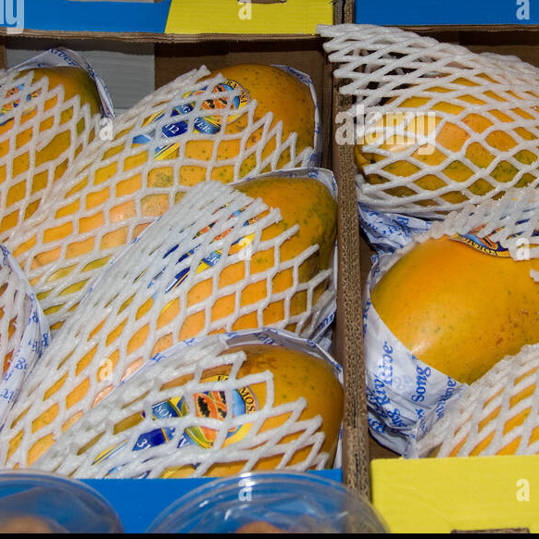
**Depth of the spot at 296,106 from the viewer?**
Somewhere near 102 cm.

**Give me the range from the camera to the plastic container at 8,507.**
Maybe 65 cm.

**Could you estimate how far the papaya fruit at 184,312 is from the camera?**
Around 83 cm.

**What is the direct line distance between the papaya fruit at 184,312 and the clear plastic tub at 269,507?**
19 cm

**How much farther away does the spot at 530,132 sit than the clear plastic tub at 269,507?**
33 cm behind.

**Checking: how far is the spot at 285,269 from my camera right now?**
I'd estimate 88 cm.

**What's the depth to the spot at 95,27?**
Its depth is about 103 cm.

